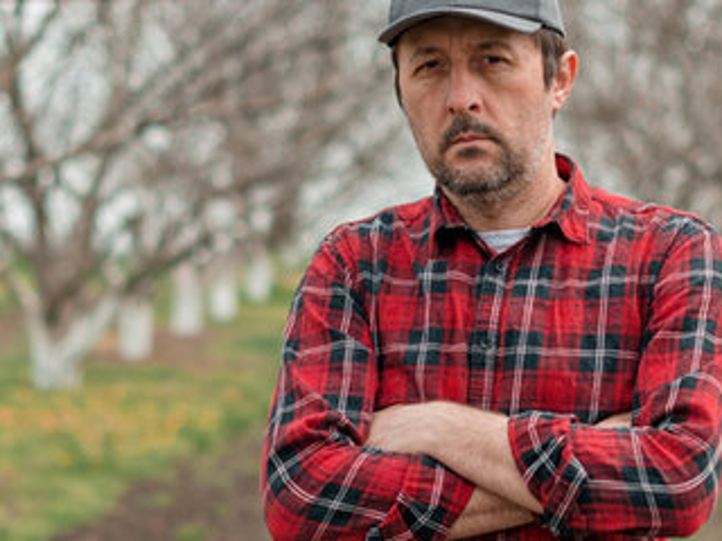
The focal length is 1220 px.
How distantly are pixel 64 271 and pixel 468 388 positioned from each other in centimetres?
1547

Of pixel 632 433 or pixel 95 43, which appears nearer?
pixel 632 433

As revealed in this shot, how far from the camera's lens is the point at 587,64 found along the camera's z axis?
902 inches

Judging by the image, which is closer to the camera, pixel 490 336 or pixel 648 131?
pixel 490 336

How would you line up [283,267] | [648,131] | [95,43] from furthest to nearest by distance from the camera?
[283,267] > [648,131] > [95,43]

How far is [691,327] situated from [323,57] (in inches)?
568

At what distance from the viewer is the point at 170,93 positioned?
1213 cm

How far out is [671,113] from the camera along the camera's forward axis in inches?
875

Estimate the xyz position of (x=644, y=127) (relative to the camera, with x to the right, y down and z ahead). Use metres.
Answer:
(5.43, -2.75, 22.98)

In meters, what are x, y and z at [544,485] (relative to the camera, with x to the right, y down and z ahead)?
(0.32, 0.38, 2.12)

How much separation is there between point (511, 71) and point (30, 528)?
363 inches

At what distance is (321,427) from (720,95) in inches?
760

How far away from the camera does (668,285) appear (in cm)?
229

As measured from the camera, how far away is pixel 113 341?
1207 inches

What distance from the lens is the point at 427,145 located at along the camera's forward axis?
228 cm

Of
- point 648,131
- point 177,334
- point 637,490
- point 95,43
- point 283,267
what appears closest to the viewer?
point 637,490

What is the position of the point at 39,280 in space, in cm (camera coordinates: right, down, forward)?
(-436, 14, 1727)

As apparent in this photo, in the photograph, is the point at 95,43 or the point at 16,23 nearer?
the point at 16,23

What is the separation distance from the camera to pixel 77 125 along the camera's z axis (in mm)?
17652

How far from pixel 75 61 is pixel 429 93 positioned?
14.9 m

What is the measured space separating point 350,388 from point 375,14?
44.7ft

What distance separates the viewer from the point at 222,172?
21.4m

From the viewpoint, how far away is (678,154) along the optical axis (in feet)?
63.4
